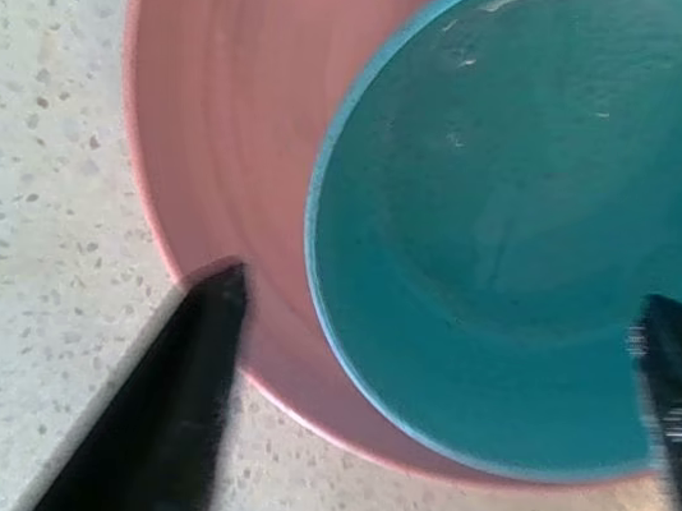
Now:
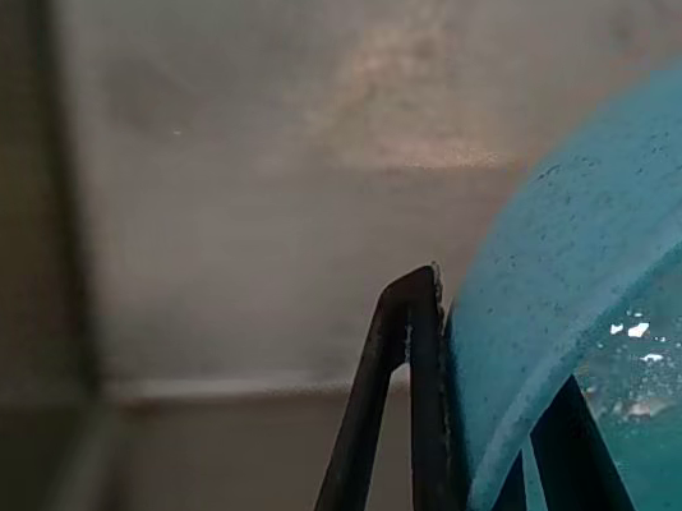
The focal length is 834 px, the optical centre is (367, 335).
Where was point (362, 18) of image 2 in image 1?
out of view
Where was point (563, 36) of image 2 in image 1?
out of view
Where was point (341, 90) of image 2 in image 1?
out of view
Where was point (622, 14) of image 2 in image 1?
out of view
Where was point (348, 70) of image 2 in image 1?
out of view
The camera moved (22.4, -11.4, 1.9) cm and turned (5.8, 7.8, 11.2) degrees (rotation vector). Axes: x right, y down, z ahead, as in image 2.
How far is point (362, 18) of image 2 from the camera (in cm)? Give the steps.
Same point in image 1: out of view, so can't triangulate
Depth ≈ 41.2 cm
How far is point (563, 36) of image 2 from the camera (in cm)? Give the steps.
Same point in image 1: out of view, so can't triangulate
Depth ≈ 43.0 cm
